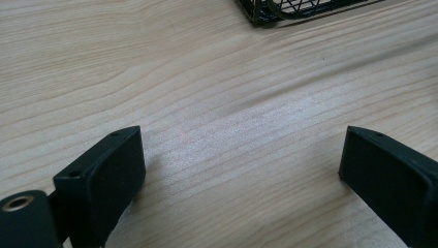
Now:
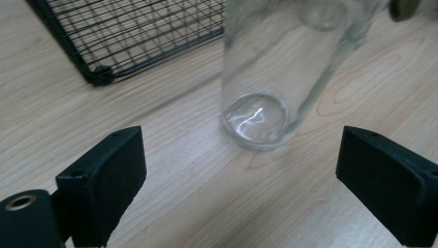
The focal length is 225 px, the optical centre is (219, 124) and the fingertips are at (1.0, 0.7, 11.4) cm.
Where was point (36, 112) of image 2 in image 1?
[185, 46]
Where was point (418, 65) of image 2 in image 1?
out of view
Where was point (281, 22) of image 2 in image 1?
out of view
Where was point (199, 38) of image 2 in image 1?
out of view
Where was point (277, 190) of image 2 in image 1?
out of view
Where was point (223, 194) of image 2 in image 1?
out of view
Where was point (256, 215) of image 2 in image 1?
out of view
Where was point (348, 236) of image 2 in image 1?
out of view
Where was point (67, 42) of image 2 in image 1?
out of view
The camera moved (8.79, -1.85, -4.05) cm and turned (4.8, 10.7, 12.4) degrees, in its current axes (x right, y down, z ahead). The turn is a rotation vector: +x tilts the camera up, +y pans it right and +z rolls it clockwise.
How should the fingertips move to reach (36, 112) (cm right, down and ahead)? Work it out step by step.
Match in image 1: (185, 46)
Lens distortion: small
Without the rotation = (185, 46) rotated by (-4.8, -10.7, -12.4) degrees = (127, 77)
Parallax in x = 127 - 36 = 91 px
Pixels from centre = 127 - 219 = -92 px
Depth = (focal length · move right - pixels from centre · move ahead) / parallax = (225 · 8.79 - (-92) · (-4.05)) / 91 = (1977.75 - 372.6) / 91 = 1605.15 / 91 = 17.6 cm
Right of the camera = (x - centre x) · depth / focal length = (36 - 219) · 17.6 / 225 = -14.3 cm
Down from the camera = (y - centre y) · depth / focal length = (112 - 124) · 17.6 / 225 = -0.9 cm
From the fingertips = (right, down, depth) - fingertips = (-14.3, -0.9, 17.6) - (1.0, 0.7, 11.4) = (-15.3, -1.6, 6.2) cm
Between the fingers? no
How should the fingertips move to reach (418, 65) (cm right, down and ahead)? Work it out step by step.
Match in image 1: out of view, so can't triangulate
Depth ≈ 21.9 cm
Right of the camera ≈ 19.6 cm
Down from the camera ≈ -5.8 cm
From the fingertips = (right, down, depth) - fingertips = (19.6, -5.8, 21.9) - (1.0, 0.7, 11.4) = (18.6, -6.5, 10.5) cm
Between the fingers? no
